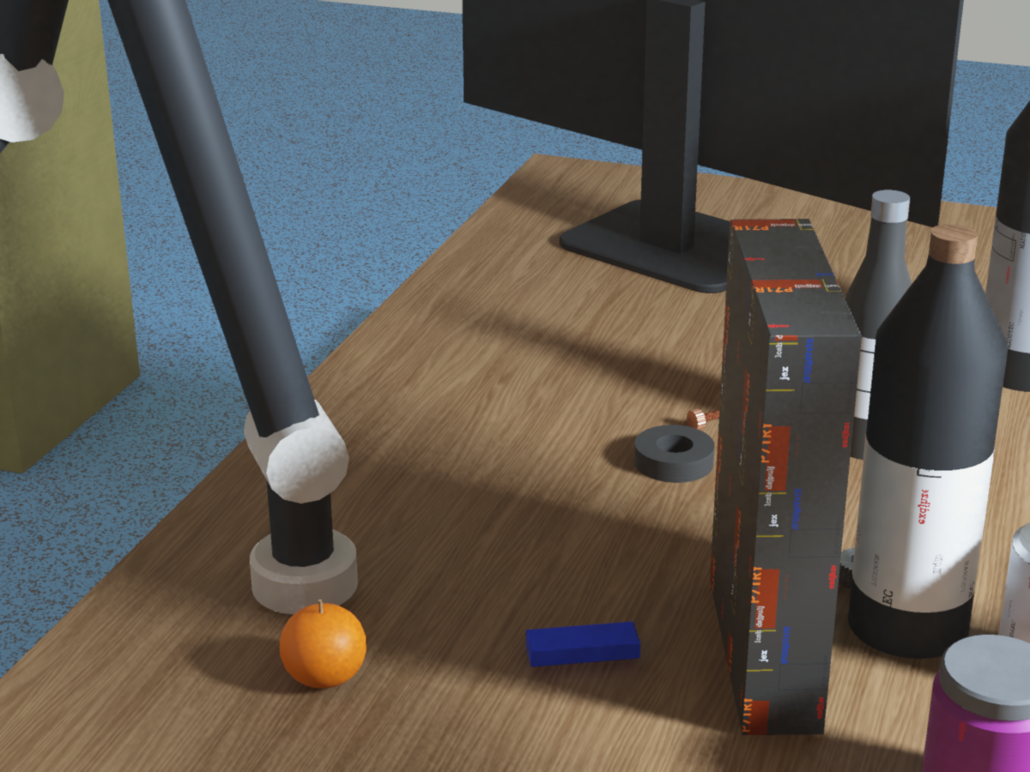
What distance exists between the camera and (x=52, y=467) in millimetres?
3354

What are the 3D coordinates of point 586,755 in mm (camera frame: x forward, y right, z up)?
(1180, 48, -245)

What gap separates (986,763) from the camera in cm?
107.4

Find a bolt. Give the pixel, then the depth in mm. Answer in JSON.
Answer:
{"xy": [700, 418], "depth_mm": 1572}

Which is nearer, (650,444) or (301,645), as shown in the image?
(301,645)

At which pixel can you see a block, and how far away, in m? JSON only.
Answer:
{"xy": [582, 644], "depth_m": 1.267}

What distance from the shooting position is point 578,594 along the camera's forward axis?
1.351 m

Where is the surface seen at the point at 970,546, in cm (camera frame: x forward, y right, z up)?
(124.5, 31.9, -11.3)

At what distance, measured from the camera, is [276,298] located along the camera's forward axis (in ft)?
4.032

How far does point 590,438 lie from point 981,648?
0.529m

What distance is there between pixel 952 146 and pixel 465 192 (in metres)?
1.393

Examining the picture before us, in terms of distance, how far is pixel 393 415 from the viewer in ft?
5.281

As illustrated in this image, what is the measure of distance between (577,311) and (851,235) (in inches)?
14.71

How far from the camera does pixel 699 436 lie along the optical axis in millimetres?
1534

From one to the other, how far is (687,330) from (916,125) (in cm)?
29.5

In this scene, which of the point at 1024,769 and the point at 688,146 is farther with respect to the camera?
the point at 688,146

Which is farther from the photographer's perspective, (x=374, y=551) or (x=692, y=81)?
(x=692, y=81)

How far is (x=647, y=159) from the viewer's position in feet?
6.238

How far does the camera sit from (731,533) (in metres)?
1.239
